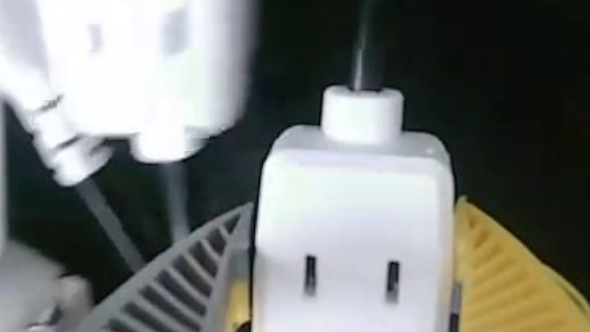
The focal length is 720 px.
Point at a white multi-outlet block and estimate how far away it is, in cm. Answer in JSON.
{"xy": [352, 277], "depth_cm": 10.7}
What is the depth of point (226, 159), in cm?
13.9
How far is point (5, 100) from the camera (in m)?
0.136
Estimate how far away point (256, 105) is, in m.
0.135
